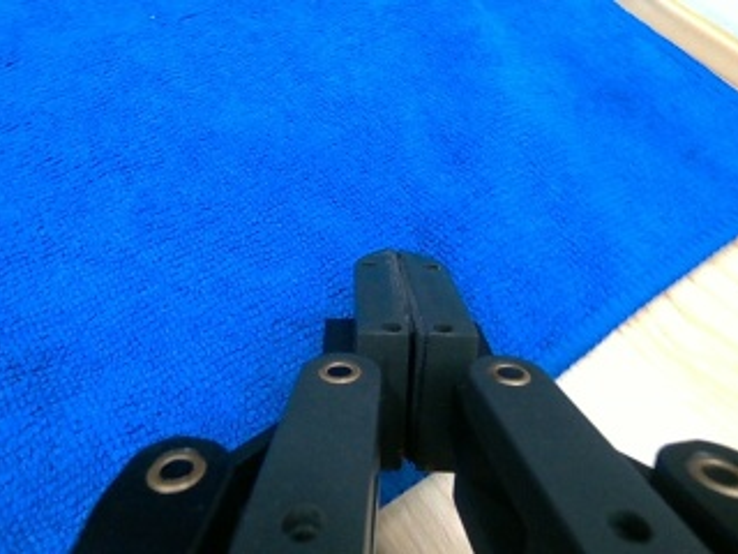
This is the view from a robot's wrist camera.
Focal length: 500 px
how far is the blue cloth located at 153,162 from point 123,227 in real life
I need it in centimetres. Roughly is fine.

Approximately 2 centimetres.

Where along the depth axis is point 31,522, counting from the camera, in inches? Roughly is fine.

I'd estimate 3 inches.

